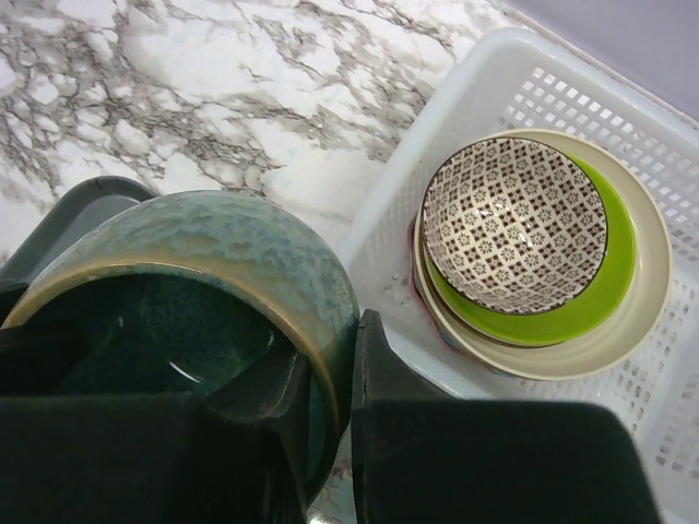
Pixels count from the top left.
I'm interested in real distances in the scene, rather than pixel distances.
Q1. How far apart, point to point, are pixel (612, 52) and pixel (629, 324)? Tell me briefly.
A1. They're about 31.2 cm apart.

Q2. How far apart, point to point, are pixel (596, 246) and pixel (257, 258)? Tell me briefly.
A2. They're about 23.8 cm apart.

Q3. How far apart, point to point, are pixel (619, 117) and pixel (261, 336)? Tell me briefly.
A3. They're about 33.4 cm apart.

